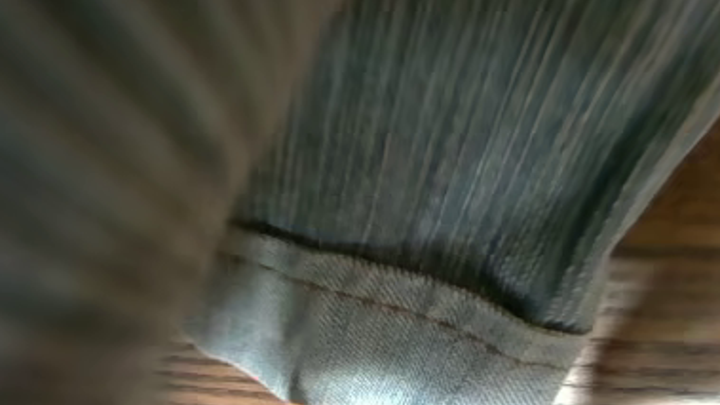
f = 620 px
Which lies at a shorter distance from the camera: point (409, 400) or point (548, 65)?
A. point (409, 400)
B. point (548, 65)
B
How far does point (312, 367) sit from point (409, 400), in cm?
1.8 cm.
Estimate how far from the lens point (278, 213) is.
A. 10.3 cm
B. 14.5 cm
C. 7.3 cm
A
How far do you reckon point (278, 213) is from point (432, 371)?
A. 12.9 cm
B. 3.6 cm
C. 6.8 cm
B
I want to know how far point (510, 280) is from the camera.
A. 22.0 cm
B. 14.3 cm
C. 9.2 cm
C
Say whether point (312, 367) is located less than 20 cm from the camera that shot this.
A. Yes
B. No
A
